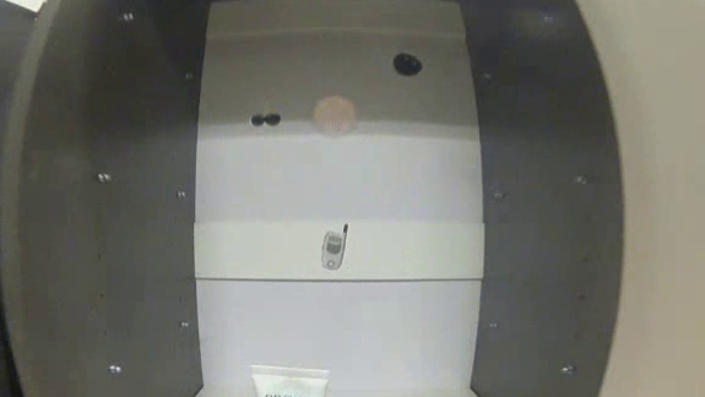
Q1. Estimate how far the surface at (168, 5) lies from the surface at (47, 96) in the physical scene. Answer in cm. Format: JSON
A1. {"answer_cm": 24.6}

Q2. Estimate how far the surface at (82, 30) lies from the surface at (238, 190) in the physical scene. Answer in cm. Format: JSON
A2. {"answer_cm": 28.7}

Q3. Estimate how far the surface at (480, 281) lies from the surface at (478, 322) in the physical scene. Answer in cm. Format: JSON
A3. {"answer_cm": 5.8}

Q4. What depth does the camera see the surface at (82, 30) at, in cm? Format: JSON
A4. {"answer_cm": 21.0}

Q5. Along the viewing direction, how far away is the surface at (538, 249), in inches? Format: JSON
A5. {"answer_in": 12.8}

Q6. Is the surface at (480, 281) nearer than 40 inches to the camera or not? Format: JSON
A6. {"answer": true}

